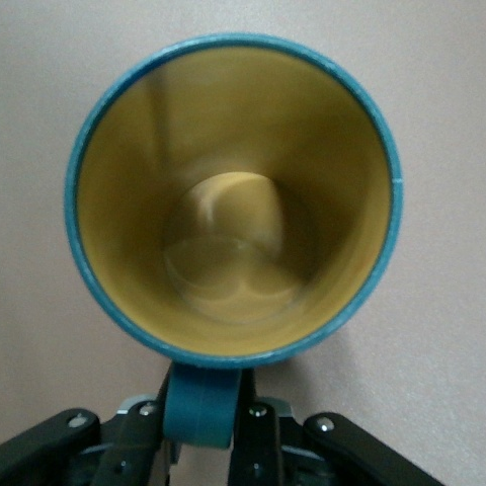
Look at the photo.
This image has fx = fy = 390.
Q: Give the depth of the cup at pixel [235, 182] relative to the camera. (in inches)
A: About 7.2 inches.
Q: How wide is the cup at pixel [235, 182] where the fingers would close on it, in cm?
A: Just about 7.9 centimetres.
